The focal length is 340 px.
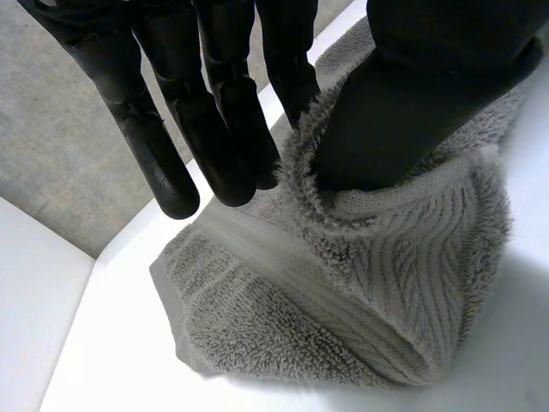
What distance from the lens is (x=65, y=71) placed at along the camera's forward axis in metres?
0.587

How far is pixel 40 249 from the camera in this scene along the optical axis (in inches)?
23.44

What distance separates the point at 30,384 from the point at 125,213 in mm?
350

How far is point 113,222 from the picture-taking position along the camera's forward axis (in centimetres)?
69.4

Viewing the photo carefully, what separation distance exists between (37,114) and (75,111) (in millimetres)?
61

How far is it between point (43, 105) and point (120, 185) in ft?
0.622

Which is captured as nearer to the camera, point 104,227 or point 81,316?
point 81,316

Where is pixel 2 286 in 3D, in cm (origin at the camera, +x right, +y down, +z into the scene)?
(-39.9, 11.3, 48.7)

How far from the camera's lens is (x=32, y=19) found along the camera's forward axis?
552 mm

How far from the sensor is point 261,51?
2.231 feet

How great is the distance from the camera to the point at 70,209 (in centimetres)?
66.0

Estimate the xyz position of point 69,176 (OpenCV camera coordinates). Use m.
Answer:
(-0.395, -0.062, 0.641)

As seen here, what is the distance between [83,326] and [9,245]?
8.44 inches

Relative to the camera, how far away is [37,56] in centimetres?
56.8

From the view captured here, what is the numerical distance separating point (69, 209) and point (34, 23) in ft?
1.067

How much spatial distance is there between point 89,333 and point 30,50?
47.9 centimetres

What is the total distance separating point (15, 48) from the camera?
55.5 centimetres

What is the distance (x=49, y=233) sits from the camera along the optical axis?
642mm

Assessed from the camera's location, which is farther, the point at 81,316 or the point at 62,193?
the point at 62,193

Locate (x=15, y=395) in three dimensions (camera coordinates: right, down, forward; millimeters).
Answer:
(-305, 219, 394)

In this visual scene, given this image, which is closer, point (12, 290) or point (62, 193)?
point (12, 290)
